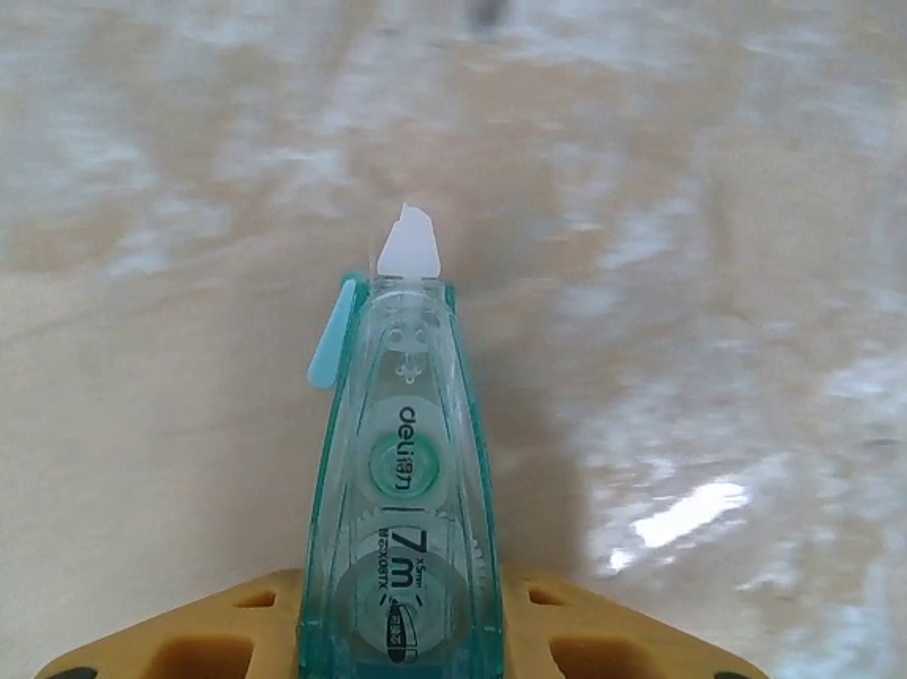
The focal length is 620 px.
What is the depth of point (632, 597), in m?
0.10
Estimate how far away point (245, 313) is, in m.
0.09
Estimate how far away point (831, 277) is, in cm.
8.6
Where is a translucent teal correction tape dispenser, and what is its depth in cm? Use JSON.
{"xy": [402, 607], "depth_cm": 7.4}
